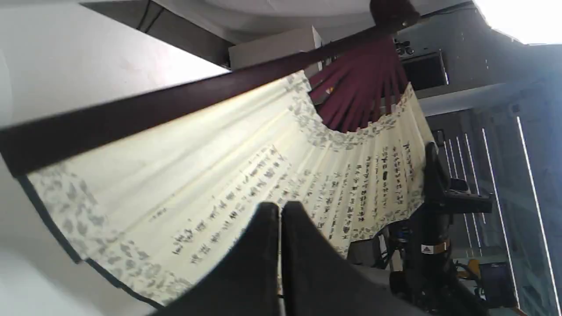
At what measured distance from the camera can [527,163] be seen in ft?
17.228

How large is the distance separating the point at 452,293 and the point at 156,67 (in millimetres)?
503

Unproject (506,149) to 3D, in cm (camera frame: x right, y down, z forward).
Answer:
(328.4, 21.1, 568.2)

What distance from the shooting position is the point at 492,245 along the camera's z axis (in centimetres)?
579.1

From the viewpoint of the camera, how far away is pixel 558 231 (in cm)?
474.9

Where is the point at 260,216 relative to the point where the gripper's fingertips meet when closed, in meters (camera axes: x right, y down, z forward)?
(-0.006, -0.008, -0.016)

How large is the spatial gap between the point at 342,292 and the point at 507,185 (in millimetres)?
6564

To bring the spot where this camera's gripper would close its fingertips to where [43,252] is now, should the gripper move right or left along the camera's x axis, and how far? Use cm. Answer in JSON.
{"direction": "left", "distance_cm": 17.1}

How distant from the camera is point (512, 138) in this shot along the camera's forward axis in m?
5.530

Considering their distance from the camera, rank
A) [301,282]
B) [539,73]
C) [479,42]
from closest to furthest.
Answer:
[301,282]
[539,73]
[479,42]

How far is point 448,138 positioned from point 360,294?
22.481 feet

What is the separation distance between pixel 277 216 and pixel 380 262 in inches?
125.43

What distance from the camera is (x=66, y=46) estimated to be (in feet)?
1.156

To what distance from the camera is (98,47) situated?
39.1cm

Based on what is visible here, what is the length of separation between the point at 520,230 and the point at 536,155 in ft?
3.655

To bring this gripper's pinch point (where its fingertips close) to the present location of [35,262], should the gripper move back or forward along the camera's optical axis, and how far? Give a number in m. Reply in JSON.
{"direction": "forward", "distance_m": 0.160}

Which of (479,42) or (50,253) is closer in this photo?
(50,253)

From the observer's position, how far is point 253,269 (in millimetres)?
78

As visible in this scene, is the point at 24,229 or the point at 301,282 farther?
the point at 24,229

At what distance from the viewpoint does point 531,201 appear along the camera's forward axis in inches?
205.36

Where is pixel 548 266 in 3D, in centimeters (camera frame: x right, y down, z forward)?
(337.9, 162.8, 492.8)

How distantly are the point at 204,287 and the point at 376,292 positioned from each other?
30 mm

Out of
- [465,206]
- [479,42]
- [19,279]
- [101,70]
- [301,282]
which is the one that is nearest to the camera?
[301,282]

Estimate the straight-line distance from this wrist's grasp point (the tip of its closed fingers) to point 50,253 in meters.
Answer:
0.247

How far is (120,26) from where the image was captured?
17.03 inches

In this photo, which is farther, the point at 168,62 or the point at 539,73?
the point at 539,73

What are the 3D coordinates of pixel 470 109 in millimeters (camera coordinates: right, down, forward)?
(3055, -404, 6285)
